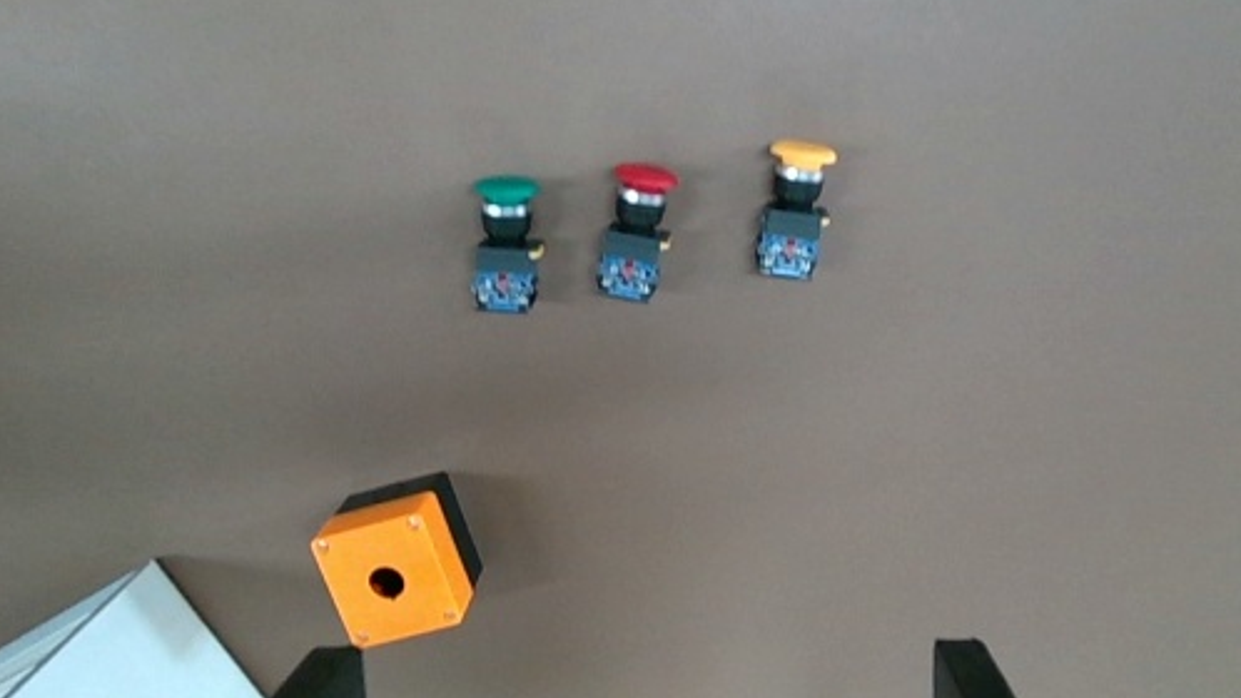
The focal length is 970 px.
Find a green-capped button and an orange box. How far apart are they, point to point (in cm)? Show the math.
Green-capped button: pixel (499, 190), depth ≈ 56.0 cm
Orange box: pixel (394, 554), depth ≈ 58.0 cm
Offset in the image plane ≈ 22.7 cm
Depth offset = 58.0 − 56.0 = 2.0 cm
Distance = √(offset in the image plane² + depth offset²) = √(22.7² + 2.0²) = 22.8 cm
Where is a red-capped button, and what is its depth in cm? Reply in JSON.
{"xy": [644, 178], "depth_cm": 55.9}
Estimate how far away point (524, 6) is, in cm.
55.8
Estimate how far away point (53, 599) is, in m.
0.65
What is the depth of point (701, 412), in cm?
62.5
